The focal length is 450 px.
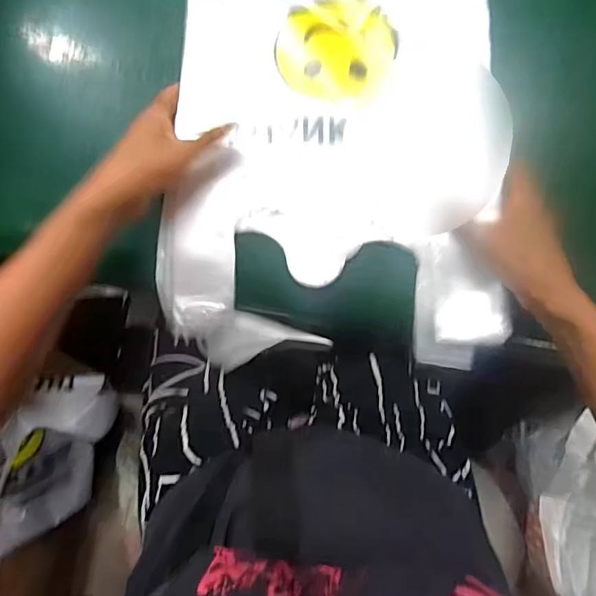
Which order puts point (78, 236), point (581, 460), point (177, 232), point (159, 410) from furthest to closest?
point (159, 410) → point (581, 460) → point (177, 232) → point (78, 236)

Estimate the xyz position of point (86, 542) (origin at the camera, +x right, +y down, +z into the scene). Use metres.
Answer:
(-0.418, 0.474, 1.031)

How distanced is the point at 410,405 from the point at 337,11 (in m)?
0.416

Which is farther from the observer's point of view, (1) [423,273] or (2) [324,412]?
(2) [324,412]

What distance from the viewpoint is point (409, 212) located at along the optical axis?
40.7 centimetres

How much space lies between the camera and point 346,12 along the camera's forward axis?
0.402 meters

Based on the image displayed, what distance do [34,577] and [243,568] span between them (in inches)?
29.51

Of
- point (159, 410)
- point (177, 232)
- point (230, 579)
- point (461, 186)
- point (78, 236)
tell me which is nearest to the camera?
point (230, 579)

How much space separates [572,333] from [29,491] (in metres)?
0.842

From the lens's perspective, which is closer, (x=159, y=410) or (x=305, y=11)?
(x=305, y=11)

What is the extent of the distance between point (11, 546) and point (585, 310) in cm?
90.5

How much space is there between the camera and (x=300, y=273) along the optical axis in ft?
1.391

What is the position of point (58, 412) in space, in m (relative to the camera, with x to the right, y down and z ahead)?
(-0.392, 0.176, 0.814)

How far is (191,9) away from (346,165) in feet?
0.736

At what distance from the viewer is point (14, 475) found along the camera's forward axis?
78.8cm

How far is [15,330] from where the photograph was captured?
1.038 ft

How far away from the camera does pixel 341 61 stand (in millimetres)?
405

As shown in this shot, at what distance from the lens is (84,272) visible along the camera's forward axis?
352 millimetres

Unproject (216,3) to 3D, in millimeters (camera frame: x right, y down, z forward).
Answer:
(-81, -297, 415)

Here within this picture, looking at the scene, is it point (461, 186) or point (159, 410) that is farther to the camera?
point (159, 410)

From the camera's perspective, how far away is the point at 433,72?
39.0 cm

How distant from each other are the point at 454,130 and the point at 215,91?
23.0 cm

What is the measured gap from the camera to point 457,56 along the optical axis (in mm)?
389
